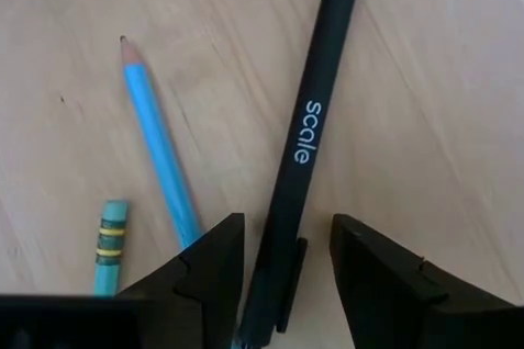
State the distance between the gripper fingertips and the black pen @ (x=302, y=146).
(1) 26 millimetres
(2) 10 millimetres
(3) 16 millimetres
1
